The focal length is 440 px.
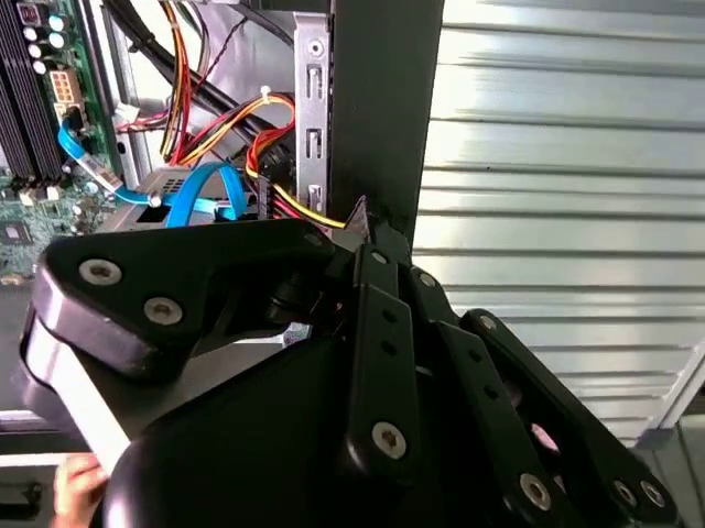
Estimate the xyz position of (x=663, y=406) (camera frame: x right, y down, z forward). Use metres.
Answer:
(0.385, 0.178, 0.530)

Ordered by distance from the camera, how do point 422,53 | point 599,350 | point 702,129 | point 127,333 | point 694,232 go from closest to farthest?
point 127,333, point 422,53, point 702,129, point 694,232, point 599,350

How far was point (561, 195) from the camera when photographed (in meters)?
0.373

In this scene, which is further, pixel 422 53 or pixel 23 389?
pixel 422 53

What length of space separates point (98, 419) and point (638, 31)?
39.1cm

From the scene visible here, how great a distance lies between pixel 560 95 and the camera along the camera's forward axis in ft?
1.075

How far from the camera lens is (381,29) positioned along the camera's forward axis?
14.1cm

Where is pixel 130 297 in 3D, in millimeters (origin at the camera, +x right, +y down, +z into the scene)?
(-35, 6, 70)

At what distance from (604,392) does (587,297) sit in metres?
0.151

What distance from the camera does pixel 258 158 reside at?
0.186m

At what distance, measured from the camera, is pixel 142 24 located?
0.232 meters

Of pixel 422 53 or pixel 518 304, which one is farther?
pixel 518 304

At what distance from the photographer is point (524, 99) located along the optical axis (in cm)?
32.8

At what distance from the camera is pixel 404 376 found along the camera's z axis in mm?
79

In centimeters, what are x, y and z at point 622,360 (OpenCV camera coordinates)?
(30.5, 11.1, 48.4)

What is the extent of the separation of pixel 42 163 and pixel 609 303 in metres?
0.511

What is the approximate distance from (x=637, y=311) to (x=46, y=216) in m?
0.549

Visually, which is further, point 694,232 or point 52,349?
point 694,232

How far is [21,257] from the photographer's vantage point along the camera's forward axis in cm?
34.7

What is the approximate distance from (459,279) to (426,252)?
47mm

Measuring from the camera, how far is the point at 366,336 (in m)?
0.084

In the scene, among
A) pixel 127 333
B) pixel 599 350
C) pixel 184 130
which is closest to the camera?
pixel 127 333

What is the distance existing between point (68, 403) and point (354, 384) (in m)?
0.045
